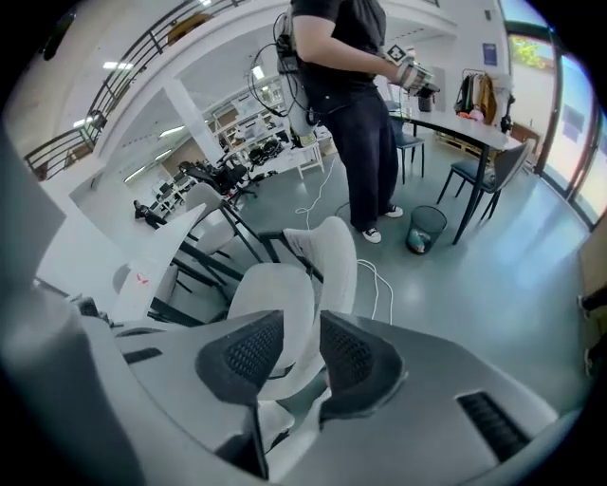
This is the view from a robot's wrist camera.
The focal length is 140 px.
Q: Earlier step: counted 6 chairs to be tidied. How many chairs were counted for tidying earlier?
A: 6 chairs were counted for tidying.
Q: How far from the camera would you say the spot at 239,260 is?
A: Roughly 4.7 ft.
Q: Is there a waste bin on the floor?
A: Yes, there is a mesh waste bin on the floor.
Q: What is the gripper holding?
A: The gripper doesn't appear to be holding anything.
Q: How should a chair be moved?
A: Lift it by its frame.
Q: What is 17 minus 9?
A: It's 8.
